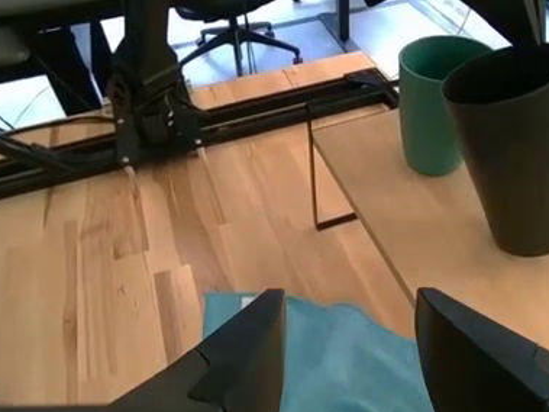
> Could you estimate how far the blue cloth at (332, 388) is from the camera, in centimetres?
42.4 centimetres
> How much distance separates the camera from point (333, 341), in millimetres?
456 millimetres
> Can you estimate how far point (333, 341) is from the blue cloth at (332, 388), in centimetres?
4.7 centimetres
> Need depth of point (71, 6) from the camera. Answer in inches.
35.5 inches
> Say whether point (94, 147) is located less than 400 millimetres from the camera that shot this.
No
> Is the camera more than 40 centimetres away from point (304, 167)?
Yes
